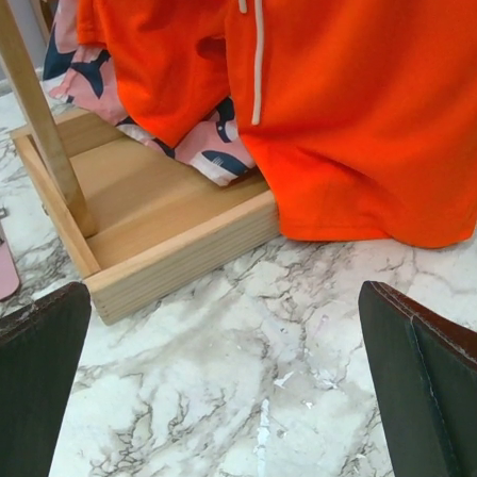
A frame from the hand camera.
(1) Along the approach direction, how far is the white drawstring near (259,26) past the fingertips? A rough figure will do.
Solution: 28 centimetres
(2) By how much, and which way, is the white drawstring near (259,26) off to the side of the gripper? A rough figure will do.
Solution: 2 centimetres to the right
